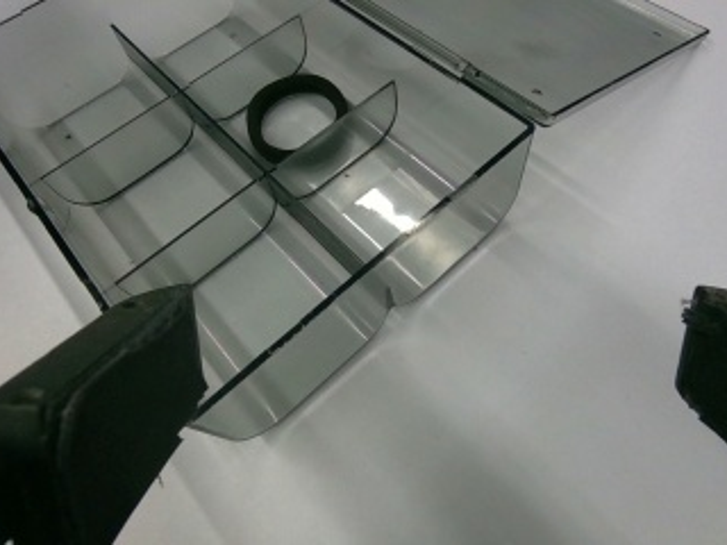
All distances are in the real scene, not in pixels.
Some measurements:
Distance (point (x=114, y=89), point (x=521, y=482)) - 24.0 cm
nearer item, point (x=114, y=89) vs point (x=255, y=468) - Point (x=255, y=468)
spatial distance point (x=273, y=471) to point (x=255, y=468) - 0.6 cm
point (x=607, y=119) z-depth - 19.2 cm
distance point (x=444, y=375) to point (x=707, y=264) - 9.8 cm
